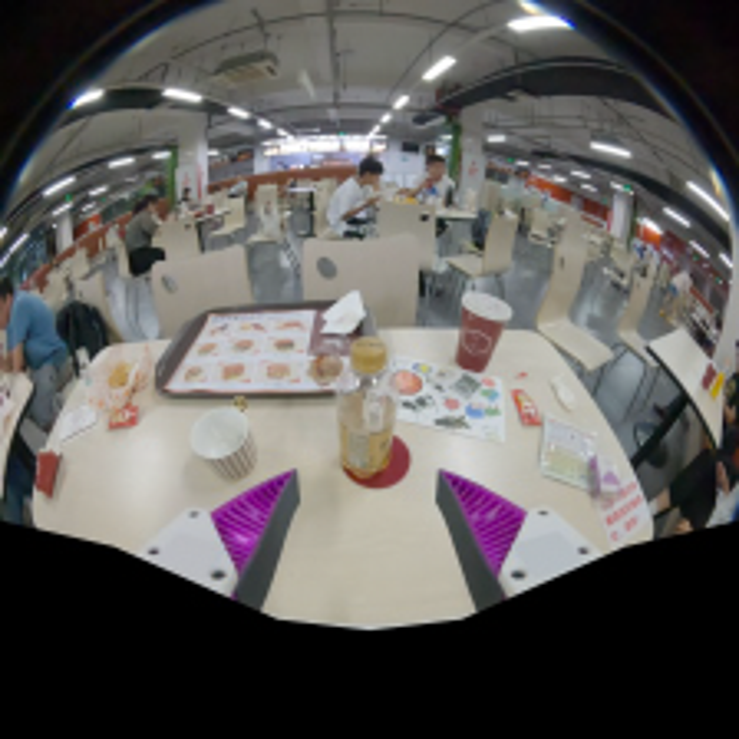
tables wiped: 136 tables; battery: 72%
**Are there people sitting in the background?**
Yes, several people are seated at other tables.

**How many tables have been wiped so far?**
So far, 136 tables have been wiped.

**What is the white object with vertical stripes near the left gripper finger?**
A striped paper cup.

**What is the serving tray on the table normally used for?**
It is normally used for carrying food and drinks.

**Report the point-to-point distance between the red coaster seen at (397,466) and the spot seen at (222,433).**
about 23.9 cm

